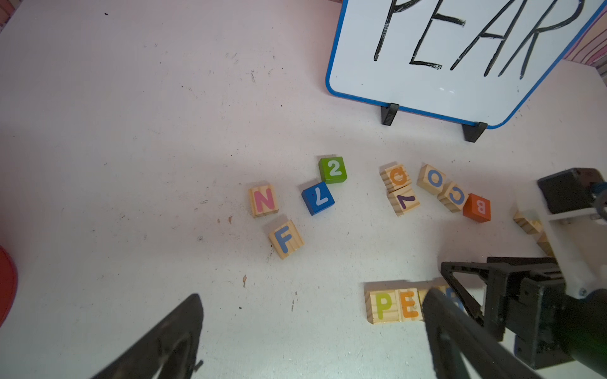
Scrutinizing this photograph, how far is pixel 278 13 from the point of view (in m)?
0.364

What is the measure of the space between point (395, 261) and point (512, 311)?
0.103 m

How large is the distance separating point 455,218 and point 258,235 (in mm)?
267

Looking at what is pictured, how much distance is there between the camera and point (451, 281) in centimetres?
24.8

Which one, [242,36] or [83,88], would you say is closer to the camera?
[83,88]

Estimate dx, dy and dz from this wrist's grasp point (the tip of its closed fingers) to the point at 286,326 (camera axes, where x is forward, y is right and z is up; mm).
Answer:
(120, -18, -82)

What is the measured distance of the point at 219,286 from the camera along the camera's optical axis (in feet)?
0.705

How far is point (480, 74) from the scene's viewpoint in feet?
0.952

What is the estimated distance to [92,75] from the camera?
0.264m

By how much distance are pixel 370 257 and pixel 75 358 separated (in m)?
0.288

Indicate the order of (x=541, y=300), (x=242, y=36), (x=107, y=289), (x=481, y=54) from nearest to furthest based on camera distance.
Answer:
(x=541, y=300) < (x=107, y=289) < (x=481, y=54) < (x=242, y=36)

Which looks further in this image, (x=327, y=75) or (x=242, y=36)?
(x=242, y=36)

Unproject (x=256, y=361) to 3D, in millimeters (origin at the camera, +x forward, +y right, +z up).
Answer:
(201, -45, -156)

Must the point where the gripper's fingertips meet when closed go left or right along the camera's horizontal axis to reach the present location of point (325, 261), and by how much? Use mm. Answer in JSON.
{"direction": "right", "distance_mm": 24}

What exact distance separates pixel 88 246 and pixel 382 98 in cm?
38.1

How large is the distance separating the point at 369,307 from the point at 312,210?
116 mm

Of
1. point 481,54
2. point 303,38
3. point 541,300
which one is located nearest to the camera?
point 541,300

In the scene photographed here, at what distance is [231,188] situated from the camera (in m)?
0.250

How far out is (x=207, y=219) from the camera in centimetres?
23.4

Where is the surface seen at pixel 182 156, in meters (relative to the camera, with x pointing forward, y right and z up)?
(0.251, -0.144, 0.033)

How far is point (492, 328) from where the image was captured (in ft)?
0.652

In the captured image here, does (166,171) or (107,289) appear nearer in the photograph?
(107,289)

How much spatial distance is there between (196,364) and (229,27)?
1.348 ft

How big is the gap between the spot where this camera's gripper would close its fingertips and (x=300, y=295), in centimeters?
14.4

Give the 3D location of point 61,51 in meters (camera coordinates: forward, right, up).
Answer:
(0.266, -0.305, 0.158)

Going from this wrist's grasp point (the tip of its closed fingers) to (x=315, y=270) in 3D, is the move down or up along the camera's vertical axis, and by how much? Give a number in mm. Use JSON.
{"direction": "down", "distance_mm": 38}

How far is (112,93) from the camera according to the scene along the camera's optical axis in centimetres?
26.1
